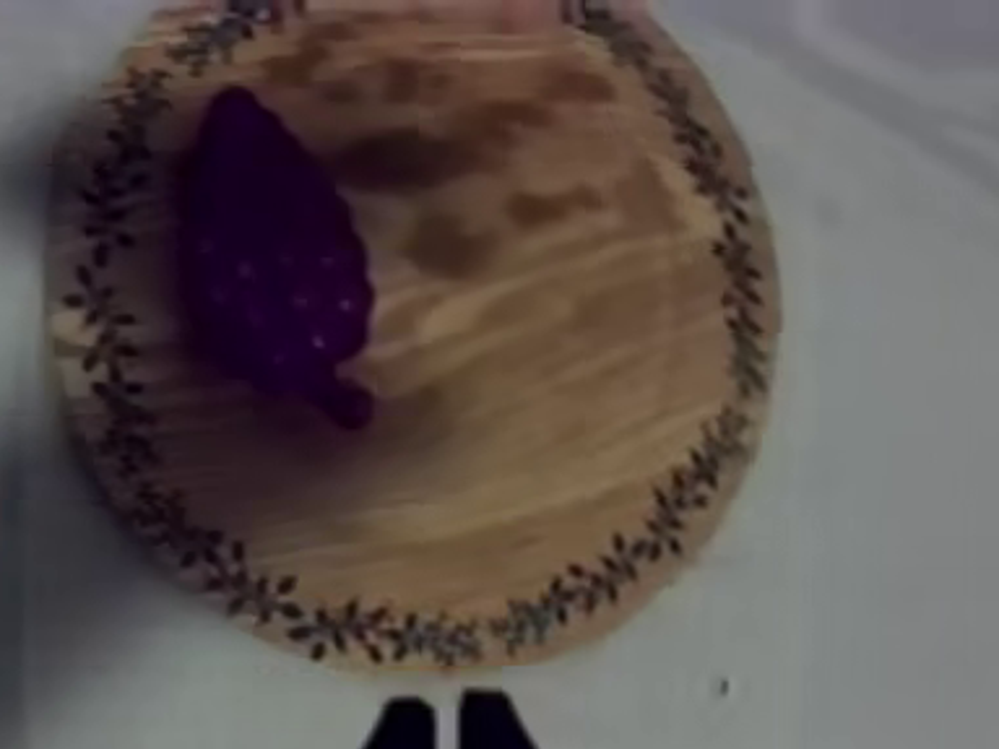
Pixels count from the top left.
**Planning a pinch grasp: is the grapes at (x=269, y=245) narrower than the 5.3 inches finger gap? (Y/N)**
Y

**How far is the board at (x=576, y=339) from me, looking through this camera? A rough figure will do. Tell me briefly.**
I'd say 16 inches.

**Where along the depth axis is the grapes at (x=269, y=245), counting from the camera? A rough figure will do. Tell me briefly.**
Maybe 12 inches.

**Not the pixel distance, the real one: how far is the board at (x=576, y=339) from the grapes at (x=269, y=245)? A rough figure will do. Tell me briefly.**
About 5 inches apart.

